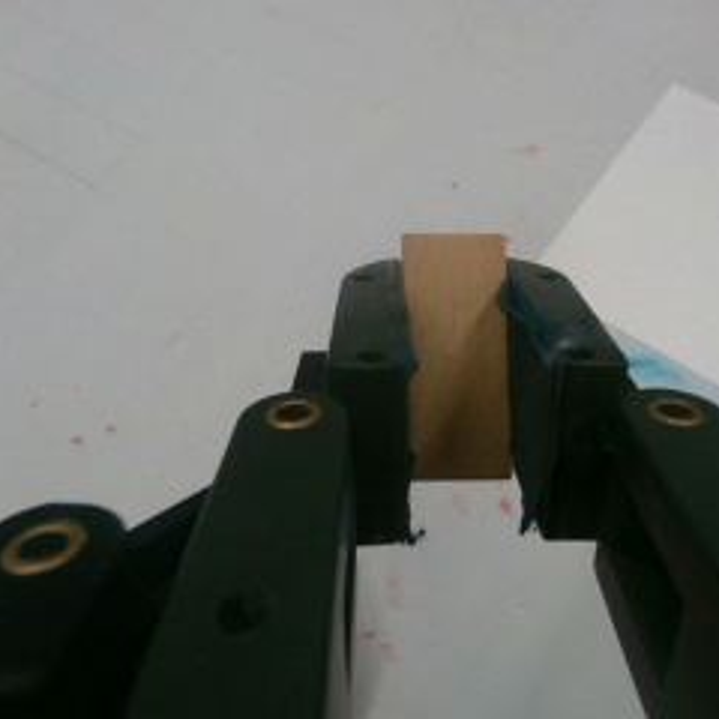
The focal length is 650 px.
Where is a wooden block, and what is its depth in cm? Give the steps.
Position in the image: (453, 262)
Opposite edges: (453, 233), (460, 476)
Span in the image = √((460 - 453)² + (476 - 233)²) = 243 px
Real span ≈ 3.9 cm
Depth = focal length · real span / span in the image = 650 · 3.9 / 243 = 10.4 cm
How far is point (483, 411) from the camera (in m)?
0.104
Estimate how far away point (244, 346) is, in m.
0.233
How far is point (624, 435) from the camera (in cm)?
7.8
